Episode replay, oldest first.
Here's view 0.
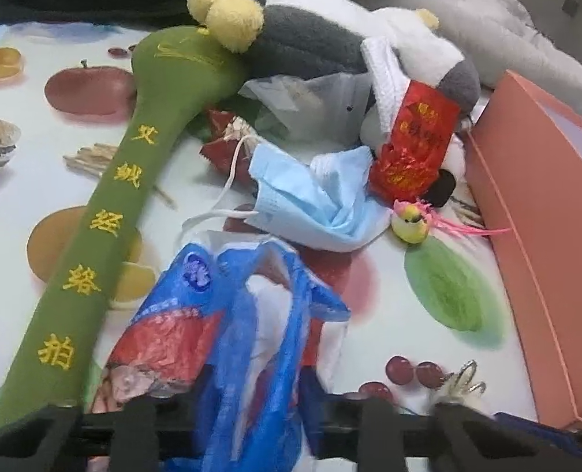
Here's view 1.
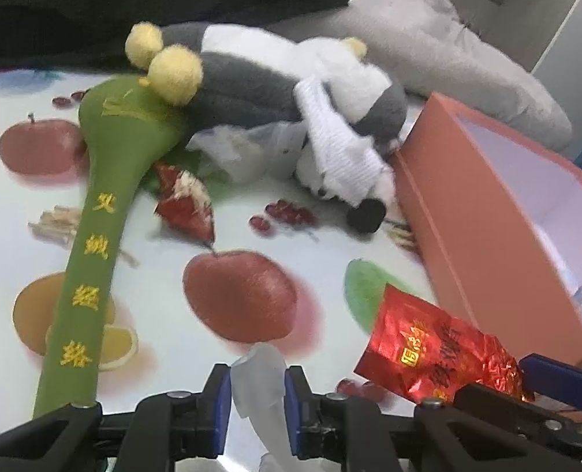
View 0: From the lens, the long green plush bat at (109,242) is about 19.7 cm away.
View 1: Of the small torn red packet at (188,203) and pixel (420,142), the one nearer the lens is the small torn red packet at (188,203).
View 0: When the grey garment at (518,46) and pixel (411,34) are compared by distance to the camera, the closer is pixel (411,34).
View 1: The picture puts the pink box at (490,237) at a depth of 33.7 cm.
